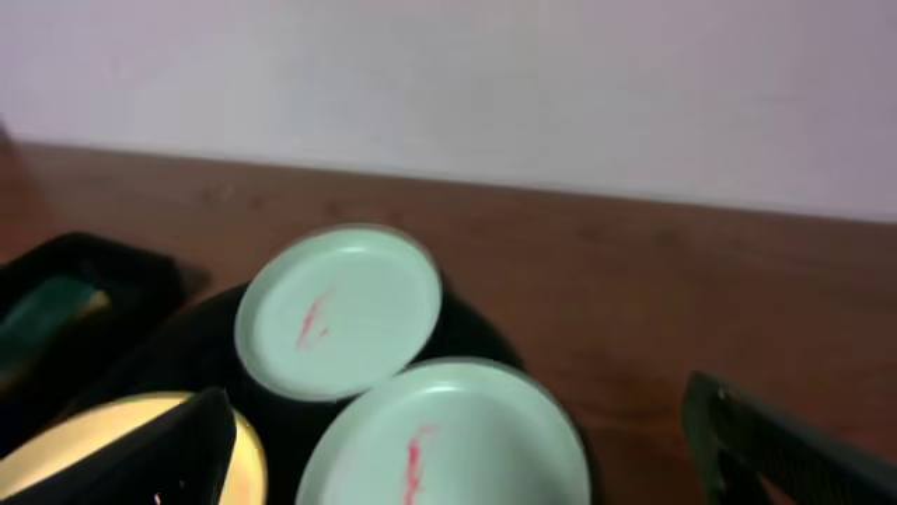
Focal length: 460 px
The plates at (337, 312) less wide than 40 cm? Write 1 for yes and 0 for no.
1
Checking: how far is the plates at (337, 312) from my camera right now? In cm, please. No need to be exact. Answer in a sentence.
The plates at (337, 312) is at a depth of 42 cm.
